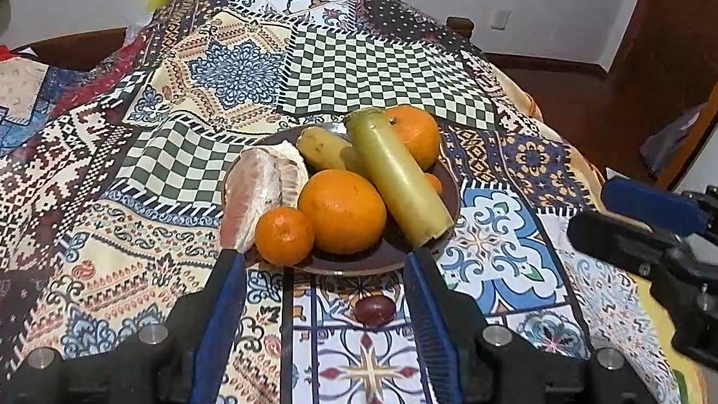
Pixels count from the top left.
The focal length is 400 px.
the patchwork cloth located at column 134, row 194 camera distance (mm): 285
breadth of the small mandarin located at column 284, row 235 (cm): 3.7
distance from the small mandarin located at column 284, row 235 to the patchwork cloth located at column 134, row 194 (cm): 13.6
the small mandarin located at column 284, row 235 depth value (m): 0.235
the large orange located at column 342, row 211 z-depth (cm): 25.4
